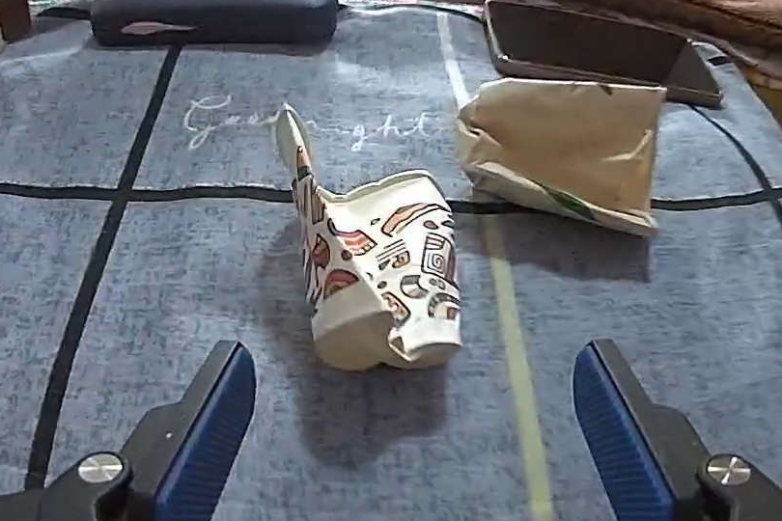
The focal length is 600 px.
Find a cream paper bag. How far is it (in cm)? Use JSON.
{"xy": [567, 147], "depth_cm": 24.0}
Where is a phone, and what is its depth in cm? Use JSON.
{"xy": [535, 42], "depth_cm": 34.7}
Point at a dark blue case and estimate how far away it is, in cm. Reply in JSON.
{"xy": [191, 8], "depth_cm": 30.6}
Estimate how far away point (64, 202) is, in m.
0.22
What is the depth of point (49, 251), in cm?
19.9
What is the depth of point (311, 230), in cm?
17.5
